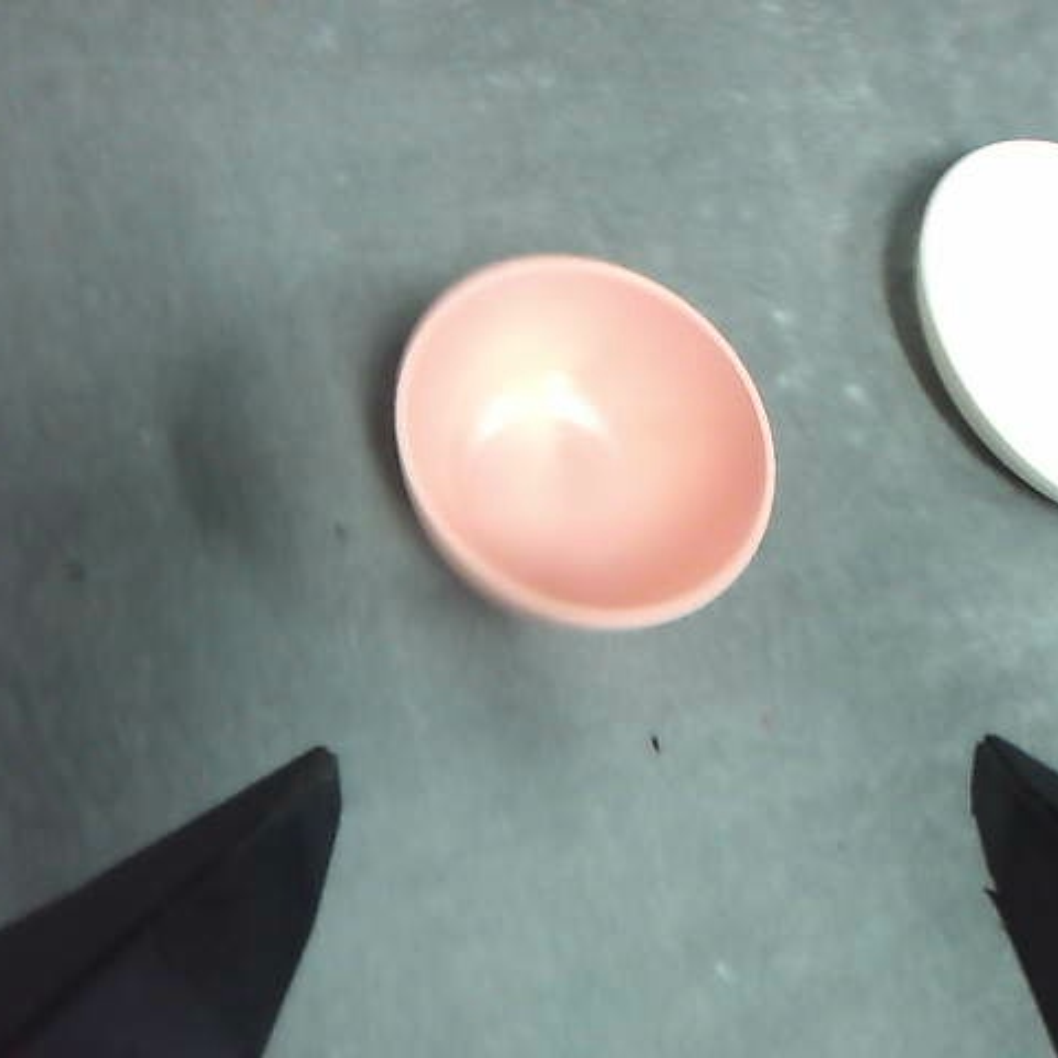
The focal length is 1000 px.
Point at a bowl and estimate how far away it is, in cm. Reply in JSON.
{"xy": [583, 428], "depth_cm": 35.5}
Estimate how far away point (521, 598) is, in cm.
28.0
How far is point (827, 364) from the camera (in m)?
0.425
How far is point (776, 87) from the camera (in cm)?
47.1
